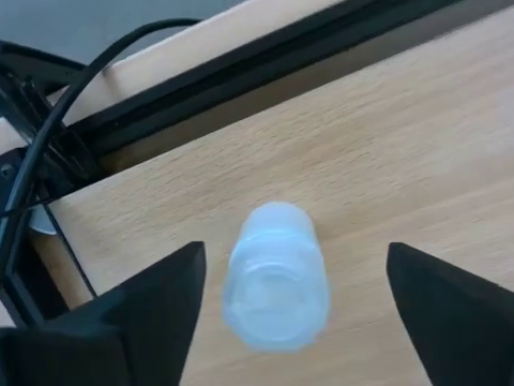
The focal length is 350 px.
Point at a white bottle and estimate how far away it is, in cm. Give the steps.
Position in the image: (276, 296)
Edges: (227, 276), (326, 276)
Size in pixels = 326 - 227 = 99 px
Real size ≈ 2.8 cm
Depth = focal length * real size / size in pixels = 350 * 2.8 / 99 = 9.9 cm
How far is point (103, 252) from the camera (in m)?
0.162
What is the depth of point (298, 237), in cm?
10.8
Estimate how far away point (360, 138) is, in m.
0.145
